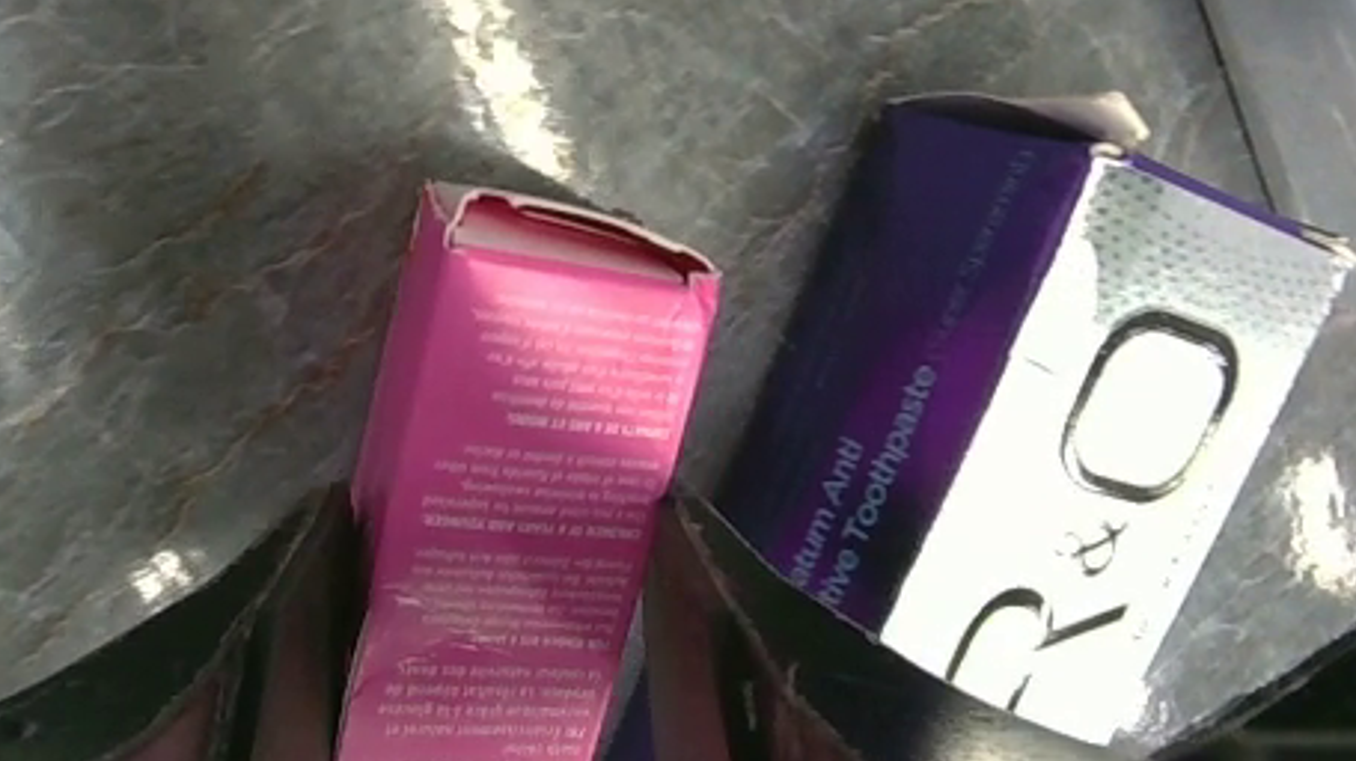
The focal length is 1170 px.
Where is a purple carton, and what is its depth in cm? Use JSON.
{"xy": [1045, 340], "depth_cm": 13.5}
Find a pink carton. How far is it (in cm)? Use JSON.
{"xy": [548, 331], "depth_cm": 12.2}
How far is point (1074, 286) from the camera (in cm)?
13.4
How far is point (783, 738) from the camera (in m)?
0.074
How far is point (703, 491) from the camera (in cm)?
17.8
